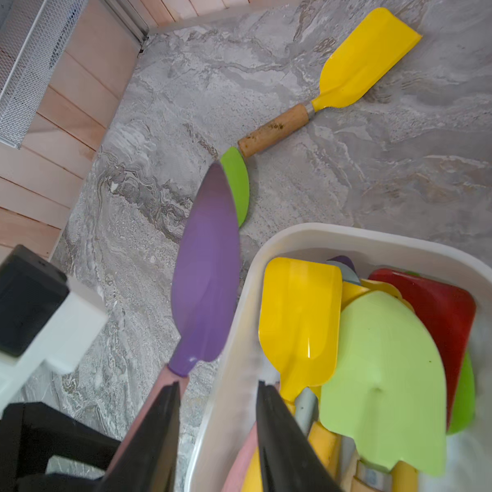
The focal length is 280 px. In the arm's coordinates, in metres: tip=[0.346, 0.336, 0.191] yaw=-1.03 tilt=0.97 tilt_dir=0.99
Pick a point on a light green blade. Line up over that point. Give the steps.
Light green blade: pixel (385, 392)
Where the gripper would land: (320, 378)
Error right in the picture ≈ 0.040 m
Error up in the picture ≈ -0.005 m
Picture right, in the arm's axes = (cos(yaw), sin(yaw)) = (cos(-1.03), sin(-1.03)) = (0.515, -0.857)
Picture up, in the arm's axes = (-sin(yaw), cos(yaw)) = (0.857, 0.515)
Move = error right * picture right + error up * picture up = 0.040 * (0.515, -0.857) + (-0.005) * (0.857, 0.515) = (0.016, -0.037) m
Target = tip + move = (0.346, 0.336) + (0.016, -0.037) = (0.362, 0.299) m
Length of the move = sqrt(0.016^2 + (-0.037)^2) = 0.040 m
Already lined up (within 0.02 m)? 0.040 >= 0.02, so no
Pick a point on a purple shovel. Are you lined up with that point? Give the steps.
Purple shovel: pixel (204, 284)
Where the gripper would land: (320, 378)
Error right in the picture ≈ -0.032 m
Error up in the picture ≈ 0.048 m
Picture right, in the arm's axes = (cos(yaw), sin(yaw)) = (cos(-1.03), sin(-1.03)) = (0.515, -0.857)
Picture up, in the arm's axes = (-sin(yaw), cos(yaw)) = (0.857, 0.515)
Move = error right * picture right + error up * picture up = -0.032 * (0.515, -0.857) + 0.048 * (0.857, 0.515) = (0.025, 0.052) m
Target = tip + move = (0.346, 0.336) + (0.025, 0.052) = (0.371, 0.388) m
Length of the move = sqrt(0.025^2 + 0.052^2) = 0.058 m
Lined up (within 0.02 m)? 0.058 >= 0.02, so no
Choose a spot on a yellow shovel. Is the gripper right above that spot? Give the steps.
Yellow shovel: pixel (382, 38)
Where the gripper would land: (320, 378)
Error right in the picture ≈ 0.090 m
Error up in the picture ≈ 0.286 m
Picture right, in the arm's axes = (cos(yaw), sin(yaw)) = (cos(-1.03), sin(-1.03)) = (0.515, -0.857)
Picture up, in the arm's axes = (-sin(yaw), cos(yaw)) = (0.857, 0.515)
Move = error right * picture right + error up * picture up = 0.090 * (0.515, -0.857) + 0.286 * (0.857, 0.515) = (0.291, 0.070) m
Target = tip + move = (0.346, 0.336) + (0.291, 0.070) = (0.637, 0.406) m
Length of the move = sqrt(0.291^2 + 0.070^2) = 0.299 m
Lined up (within 0.02 m)? 0.299 >= 0.02, so no
